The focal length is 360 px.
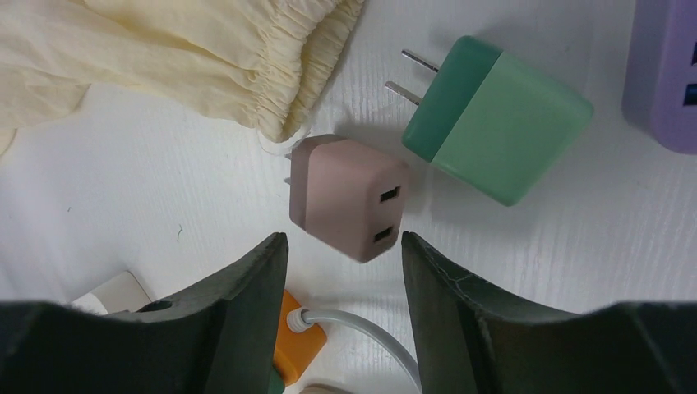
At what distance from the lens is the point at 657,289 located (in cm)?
13.2

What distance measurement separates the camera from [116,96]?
0.730ft

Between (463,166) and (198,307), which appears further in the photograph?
(463,166)

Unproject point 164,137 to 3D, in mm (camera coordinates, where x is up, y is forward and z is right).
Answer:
(37, 217, -112)

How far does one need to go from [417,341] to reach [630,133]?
9.9 centimetres

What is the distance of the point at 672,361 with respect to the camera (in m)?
0.031

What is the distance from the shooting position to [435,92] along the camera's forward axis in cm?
11.7

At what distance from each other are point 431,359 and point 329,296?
0.115 metres

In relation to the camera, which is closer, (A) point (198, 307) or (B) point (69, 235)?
(A) point (198, 307)

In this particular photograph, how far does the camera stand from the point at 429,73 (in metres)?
0.138

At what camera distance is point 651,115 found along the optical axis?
0.296 feet

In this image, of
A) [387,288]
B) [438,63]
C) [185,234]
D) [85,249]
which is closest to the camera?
[438,63]

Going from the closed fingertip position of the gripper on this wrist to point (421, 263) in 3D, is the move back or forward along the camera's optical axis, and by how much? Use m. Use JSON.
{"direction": "back", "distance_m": 0.040}

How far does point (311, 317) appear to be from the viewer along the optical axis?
20.1cm

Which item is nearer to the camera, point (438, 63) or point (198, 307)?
point (198, 307)

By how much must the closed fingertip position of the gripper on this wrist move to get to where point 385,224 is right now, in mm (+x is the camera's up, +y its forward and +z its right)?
(6, -9, 17)

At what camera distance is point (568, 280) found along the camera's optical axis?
0.144 m

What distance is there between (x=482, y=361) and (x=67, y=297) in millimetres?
464

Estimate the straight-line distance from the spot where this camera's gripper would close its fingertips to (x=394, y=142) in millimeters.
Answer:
47

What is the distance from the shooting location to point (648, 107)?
0.300ft

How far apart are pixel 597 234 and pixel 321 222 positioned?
0.106 meters

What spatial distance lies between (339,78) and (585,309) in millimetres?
141

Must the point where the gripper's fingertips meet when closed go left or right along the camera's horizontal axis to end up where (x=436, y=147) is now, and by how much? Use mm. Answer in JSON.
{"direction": "right", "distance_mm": 32}

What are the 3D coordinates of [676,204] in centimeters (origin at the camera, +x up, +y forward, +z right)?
(-0.2, 11.9, 11.2)

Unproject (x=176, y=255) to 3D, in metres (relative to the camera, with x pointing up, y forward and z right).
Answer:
(-0.042, 0.260, -0.125)

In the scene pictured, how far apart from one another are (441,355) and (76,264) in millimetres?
385

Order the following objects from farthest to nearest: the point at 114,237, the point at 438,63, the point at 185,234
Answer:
1. the point at 114,237
2. the point at 185,234
3. the point at 438,63
